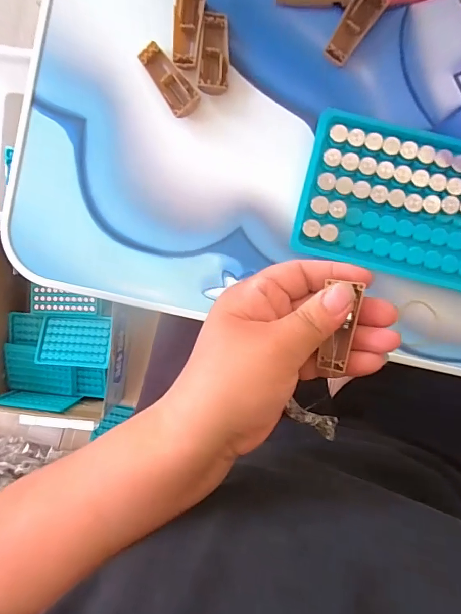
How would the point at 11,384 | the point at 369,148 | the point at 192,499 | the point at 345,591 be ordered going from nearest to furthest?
the point at 345,591
the point at 192,499
the point at 369,148
the point at 11,384

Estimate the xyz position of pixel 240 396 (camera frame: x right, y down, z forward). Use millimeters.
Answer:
(5, 42, 188)

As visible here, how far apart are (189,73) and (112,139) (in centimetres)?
6.7

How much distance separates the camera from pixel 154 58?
0.874 feet

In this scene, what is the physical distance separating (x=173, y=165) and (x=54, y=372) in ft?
1.94

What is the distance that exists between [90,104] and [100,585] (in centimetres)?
28.5

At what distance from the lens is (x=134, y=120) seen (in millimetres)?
271

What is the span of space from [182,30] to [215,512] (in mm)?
298

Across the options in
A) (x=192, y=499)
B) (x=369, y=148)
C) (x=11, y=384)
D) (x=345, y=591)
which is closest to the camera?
(x=345, y=591)

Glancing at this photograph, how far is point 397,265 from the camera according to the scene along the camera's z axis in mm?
268

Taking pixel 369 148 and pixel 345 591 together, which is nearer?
pixel 345 591

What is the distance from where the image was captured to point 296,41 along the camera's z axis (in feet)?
0.88

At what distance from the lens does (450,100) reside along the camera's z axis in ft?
0.89

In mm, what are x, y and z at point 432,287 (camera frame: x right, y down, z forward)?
(137, -14, 272)

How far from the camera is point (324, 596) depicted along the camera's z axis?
0.17 m

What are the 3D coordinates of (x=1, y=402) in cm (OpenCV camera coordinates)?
(-40.1, 16.8, 70.3)

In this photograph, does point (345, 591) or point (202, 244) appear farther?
point (202, 244)

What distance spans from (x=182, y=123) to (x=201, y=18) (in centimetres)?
6.7

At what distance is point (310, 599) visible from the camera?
0.17 meters

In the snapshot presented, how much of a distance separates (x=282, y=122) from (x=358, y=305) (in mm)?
141

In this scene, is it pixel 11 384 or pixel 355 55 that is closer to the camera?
pixel 355 55

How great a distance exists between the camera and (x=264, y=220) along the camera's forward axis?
0.897ft

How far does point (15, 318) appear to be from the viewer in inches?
29.75
